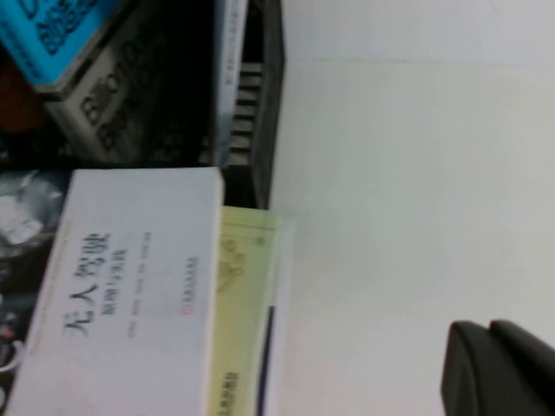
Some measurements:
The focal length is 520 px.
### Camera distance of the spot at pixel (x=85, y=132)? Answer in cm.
The spot at pixel (x=85, y=132) sits about 42.1cm away.

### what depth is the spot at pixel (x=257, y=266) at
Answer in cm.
Around 33.8cm.

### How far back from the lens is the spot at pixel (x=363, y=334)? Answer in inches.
Estimated at 15.4in.

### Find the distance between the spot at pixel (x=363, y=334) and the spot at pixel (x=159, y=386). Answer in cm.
Somewhere around 16.9cm.

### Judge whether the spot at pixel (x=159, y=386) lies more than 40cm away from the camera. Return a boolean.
false

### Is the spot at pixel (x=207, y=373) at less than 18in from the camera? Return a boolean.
true

